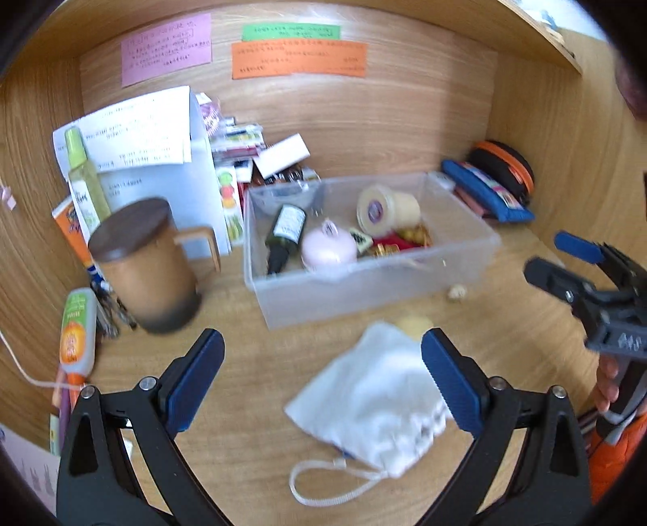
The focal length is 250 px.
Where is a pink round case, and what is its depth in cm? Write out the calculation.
Pixel: (330, 245)
Edge pixels: (301, 248), (354, 238)
Size in the image = √((354 − 301)² + (248 − 238)²) = 54 px
Real size ≈ 5.9 cm
Distance = focal length × real size / size in the image = 250 × 5.9 / 54 = 27.3 cm
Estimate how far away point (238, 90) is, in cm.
28.6
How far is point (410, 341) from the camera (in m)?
0.17
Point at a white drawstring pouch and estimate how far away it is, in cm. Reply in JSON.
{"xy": [376, 405], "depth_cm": 12.8}
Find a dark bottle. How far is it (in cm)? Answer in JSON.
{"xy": [285, 235], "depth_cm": 27.1}
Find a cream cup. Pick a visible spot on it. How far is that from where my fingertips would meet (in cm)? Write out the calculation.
Where the fingertips would meet: pixel (323, 327), depth ≈ 13.1 cm
Cream cup: pixel (388, 206), depth ≈ 28.1 cm
Forward = object depth − fingertip depth = 28.1 − 13.1 = 15.0 cm
Right of the fingertips ≈ 7.6 cm
Down from the fingertips ≈ -10.0 cm
Straight-line distance = √(forward² + right² + down²) = √(15.0² + 7.6² + (-10.0)²) = 19.6 cm
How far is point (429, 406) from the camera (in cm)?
11.6
